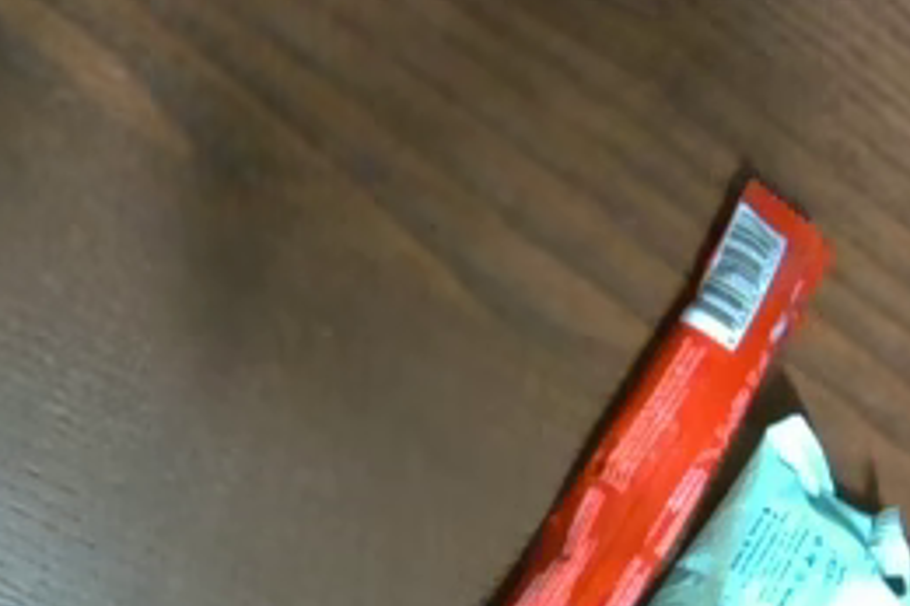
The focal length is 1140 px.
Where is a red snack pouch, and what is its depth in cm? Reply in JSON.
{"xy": [628, 506], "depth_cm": 26.9}
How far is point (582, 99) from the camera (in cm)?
27.3
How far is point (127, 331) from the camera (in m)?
0.255
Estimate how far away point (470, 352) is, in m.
0.270
